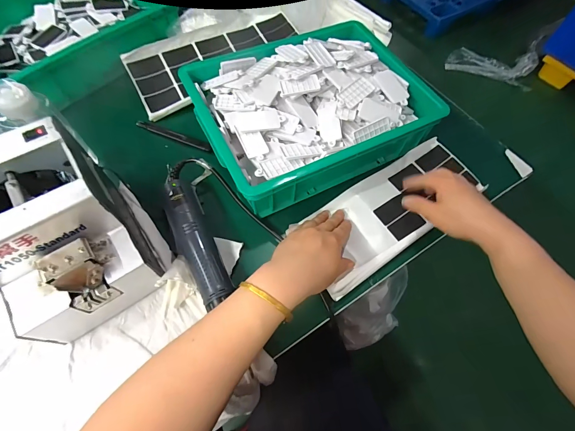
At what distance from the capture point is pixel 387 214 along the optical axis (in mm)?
433

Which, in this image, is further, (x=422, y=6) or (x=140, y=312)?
(x=422, y=6)

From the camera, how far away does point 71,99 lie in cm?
50.4

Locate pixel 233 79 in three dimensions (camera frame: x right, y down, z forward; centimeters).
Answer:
(-8.6, -21.8, 47.8)

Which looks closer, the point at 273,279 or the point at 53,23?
the point at 273,279

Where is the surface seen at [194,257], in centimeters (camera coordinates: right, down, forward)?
(-11.4, 5.1, 36.9)

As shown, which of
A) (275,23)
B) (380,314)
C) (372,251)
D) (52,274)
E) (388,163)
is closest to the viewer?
(52,274)

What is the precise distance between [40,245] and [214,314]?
0.18 metres

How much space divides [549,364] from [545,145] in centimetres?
177.0

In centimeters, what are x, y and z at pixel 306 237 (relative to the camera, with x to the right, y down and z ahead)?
(2.2, 2.5, 34.5)

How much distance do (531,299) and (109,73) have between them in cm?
70.5

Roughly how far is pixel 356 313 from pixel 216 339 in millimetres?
647

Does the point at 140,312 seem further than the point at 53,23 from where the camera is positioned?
No

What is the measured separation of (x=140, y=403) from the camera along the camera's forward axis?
221mm

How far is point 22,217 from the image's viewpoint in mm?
269

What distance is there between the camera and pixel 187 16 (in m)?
0.56

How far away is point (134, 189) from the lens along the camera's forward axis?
1.445ft

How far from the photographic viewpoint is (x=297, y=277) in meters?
0.30

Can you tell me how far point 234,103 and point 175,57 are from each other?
0.18m

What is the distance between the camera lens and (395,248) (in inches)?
15.96

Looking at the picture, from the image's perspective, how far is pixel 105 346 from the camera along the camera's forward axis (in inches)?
13.80

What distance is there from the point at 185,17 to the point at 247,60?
0.624 feet

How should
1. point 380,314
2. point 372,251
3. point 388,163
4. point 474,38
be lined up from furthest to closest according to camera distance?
1. point 474,38
2. point 380,314
3. point 388,163
4. point 372,251
